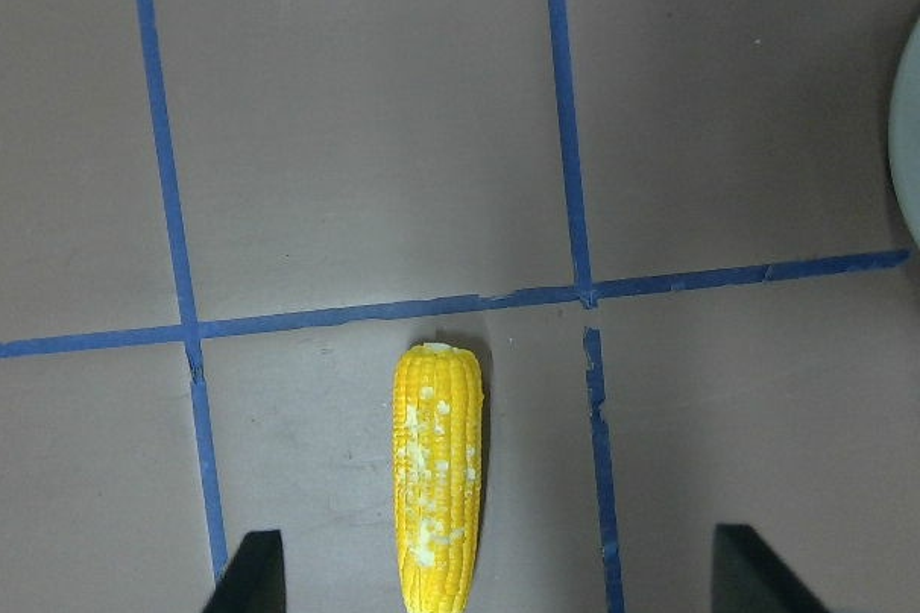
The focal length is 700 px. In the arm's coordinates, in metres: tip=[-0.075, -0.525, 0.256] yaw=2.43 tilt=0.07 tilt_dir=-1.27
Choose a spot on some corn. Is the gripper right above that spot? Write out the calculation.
Corn: at (439, 396)
Spot straight below the gripper: (486, 359)
Gap right in the image ≈ -0.025 m
Gap up in the image ≈ -0.012 m
Image right, in the arm's axes = (cos(yaw), sin(yaw)) = (cos(2.43), sin(2.43)) = (-0.757, 0.653)
Image up, in the arm's axes = (-sin(yaw), cos(yaw)) = (-0.653, -0.757)
Move = gap right · image right + gap up · image up = -0.025 · (-0.757, 0.653) + (-0.012) · (-0.653, -0.757) = (0.027, -0.007) m
Target = tip + move = (-0.075, -0.525) + (0.027, -0.007) = (-0.048, -0.532) m
Distance to move = √(0.027² + (-0.007)²) = 0.028 m
Lined up (within 0.02 m)? 0.028 ≥ 0.02, so no
